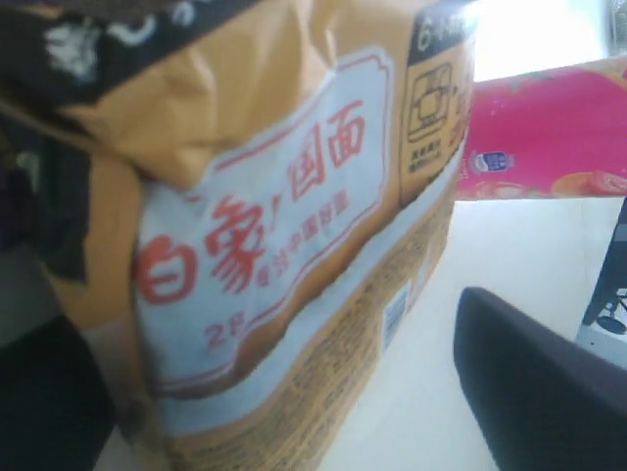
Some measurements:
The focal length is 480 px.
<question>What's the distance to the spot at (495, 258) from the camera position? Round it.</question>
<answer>roughly 13in</answer>
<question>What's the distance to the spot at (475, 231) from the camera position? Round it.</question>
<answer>roughly 12in</answer>
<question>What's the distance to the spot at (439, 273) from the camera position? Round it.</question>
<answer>roughly 10in</answer>
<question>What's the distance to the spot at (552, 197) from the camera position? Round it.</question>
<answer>roughly 9in</answer>
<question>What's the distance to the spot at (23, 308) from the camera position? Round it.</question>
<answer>roughly 4in</answer>
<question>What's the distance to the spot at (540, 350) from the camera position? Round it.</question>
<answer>roughly 3in</answer>
